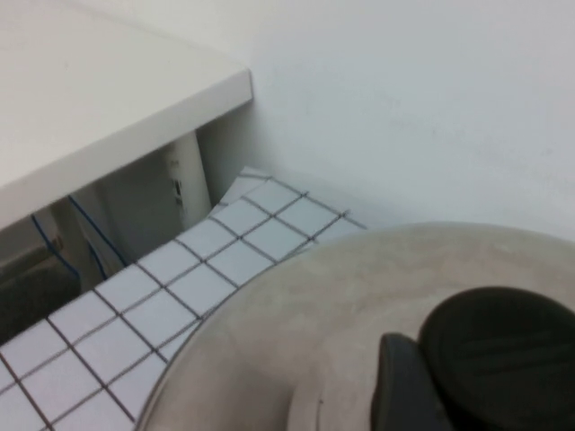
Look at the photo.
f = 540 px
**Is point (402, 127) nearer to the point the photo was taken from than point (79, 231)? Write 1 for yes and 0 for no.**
1

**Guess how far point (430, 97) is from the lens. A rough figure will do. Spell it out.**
Forty-one centimetres.

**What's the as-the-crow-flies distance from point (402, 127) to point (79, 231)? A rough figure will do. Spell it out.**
Seventy-nine centimetres.

